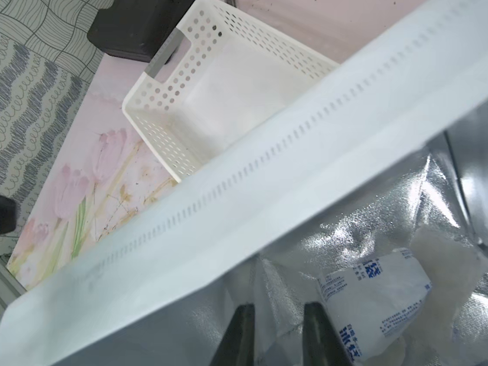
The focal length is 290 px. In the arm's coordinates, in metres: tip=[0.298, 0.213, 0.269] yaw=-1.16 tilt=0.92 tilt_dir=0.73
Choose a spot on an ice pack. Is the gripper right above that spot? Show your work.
Ice pack: at (374, 304)
Spot straight below the gripper: (358, 295)
Error right in the picture ≈ 0.012 m
Error up in the picture ≈ -0.007 m
Picture right, in the arm's axes = (cos(yaw), sin(yaw)) = (cos(-1.16), sin(-1.16)) = (0.399, -0.917)
Picture up, in the arm's axes = (-sin(yaw), cos(yaw)) = (0.917, 0.399)
Move = error right · picture right + error up · picture up = 0.012 · (0.399, -0.917) + (-0.007) · (0.917, 0.399) = (-0.002, -0.014) m
Target = tip + move = (0.298, 0.213) + (-0.002, -0.014) = (0.296, 0.199) m
Length of the move = √((-0.002)² + (-0.014)²) = 0.014 m
Lined up (within 0.02 m)? 0.014 < 0.02, so yes
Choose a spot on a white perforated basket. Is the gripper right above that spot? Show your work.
White perforated basket: at (223, 93)
Spot straight below the gripper: (358, 295)
Error right in the picture ≈ -0.196 m
Error up in the picture ≈ 0.277 m
Picture right, in the arm's axes = (cos(yaw), sin(yaw)) = (cos(-1.16), sin(-1.16)) = (0.399, -0.917)
Picture up, in the arm's axes = (-sin(yaw), cos(yaw)) = (0.917, 0.399)
Move = error right · picture right + error up · picture up = -0.196 · (0.399, -0.917) + 0.277 · (0.917, 0.399) = (0.176, 0.290) m
Target = tip + move = (0.298, 0.213) + (0.176, 0.290) = (0.474, 0.503) m
Length of the move = √(0.176² + 0.290²) = 0.339 m
Lined up (within 0.02 m)? 0.339 ≥ 0.02, so no
